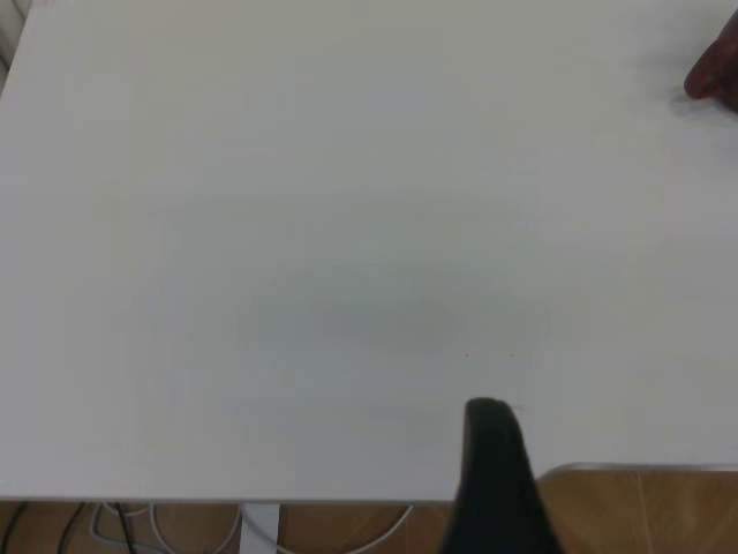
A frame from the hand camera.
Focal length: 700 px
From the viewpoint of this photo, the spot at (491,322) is forty-nine centimetres away.
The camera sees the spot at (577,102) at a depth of fifty-eight centimetres.
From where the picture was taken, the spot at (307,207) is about fifty-four centimetres away.
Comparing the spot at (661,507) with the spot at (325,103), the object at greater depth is the spot at (661,507).
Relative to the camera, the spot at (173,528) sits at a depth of one hundred twelve centimetres.
